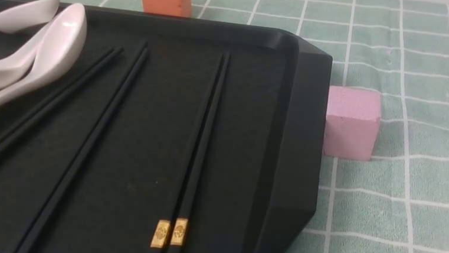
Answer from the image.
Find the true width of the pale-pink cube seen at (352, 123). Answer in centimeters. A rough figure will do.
4
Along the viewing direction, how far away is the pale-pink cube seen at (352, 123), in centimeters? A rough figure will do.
35
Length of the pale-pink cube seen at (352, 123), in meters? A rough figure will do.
0.05
